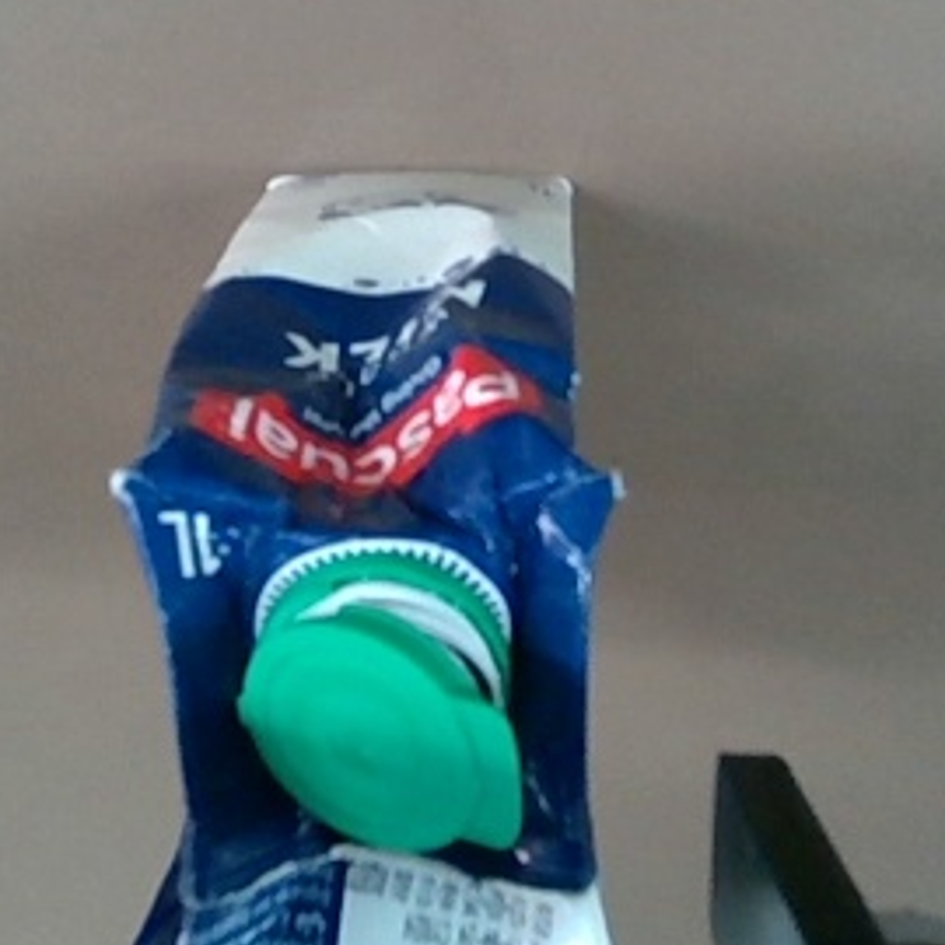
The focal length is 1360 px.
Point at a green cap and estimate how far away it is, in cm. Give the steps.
Location: (376, 715)
Endpoints: (363, 540), (388, 847)
Span in pixels = sqrt((388 - 363)^2 + (847 - 540)^2) = 308 px
Real span ≈ 3.6 cm
Distance from the camera = focal length * real span / span in pixels = 1360 * 3.6 / 308 = 15.9 cm
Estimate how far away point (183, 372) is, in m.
0.196
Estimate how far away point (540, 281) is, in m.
0.232
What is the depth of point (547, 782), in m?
0.165
